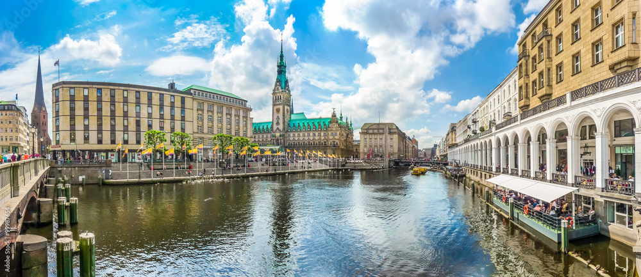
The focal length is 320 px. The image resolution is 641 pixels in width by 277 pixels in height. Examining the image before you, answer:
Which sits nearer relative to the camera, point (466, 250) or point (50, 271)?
point (50, 271)

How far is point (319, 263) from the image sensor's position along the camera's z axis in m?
20.7

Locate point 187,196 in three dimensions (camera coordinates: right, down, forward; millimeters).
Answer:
(-19618, 8603, 47750)

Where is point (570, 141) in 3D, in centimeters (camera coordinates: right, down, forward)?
(1941, 25, 2511)

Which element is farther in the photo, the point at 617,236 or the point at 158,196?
the point at 158,196

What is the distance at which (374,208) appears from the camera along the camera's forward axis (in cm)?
4062

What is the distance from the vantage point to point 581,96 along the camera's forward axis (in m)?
23.8

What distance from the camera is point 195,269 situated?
19453mm

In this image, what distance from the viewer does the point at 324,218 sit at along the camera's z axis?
33.9 m

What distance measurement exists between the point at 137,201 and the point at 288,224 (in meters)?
23.7

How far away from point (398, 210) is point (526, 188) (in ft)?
47.5

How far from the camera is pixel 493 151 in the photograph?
50.1 metres

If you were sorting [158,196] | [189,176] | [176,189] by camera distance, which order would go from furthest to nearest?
[189,176]
[176,189]
[158,196]

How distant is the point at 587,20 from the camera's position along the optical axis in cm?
2783

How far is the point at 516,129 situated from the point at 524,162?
408cm

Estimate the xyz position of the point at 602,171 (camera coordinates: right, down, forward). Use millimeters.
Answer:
(18656, 2202, 21391)

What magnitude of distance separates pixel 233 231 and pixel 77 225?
14.8m

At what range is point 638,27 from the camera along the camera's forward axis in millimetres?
22750

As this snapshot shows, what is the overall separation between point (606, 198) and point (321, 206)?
90.8ft

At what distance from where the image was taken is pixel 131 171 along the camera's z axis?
70.8 m

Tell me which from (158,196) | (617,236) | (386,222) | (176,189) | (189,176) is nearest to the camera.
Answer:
(617,236)

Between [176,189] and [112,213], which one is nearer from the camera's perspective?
[112,213]

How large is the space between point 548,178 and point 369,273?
20.6 meters
